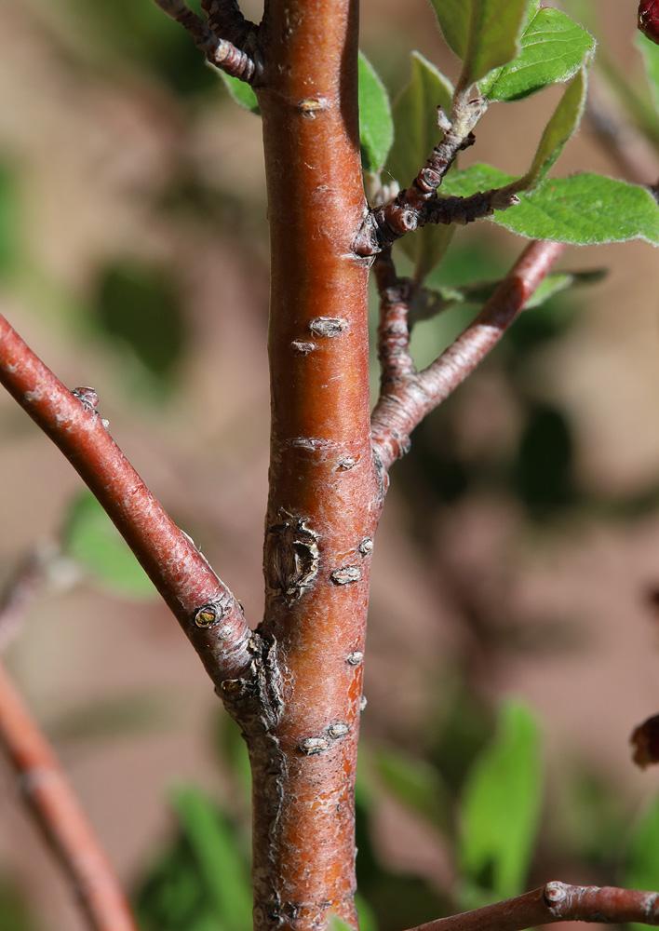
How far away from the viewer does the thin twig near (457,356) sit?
19.8 cm
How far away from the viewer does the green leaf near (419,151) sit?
20.6 cm
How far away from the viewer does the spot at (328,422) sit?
17.5 cm
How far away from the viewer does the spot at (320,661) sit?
18.4 cm
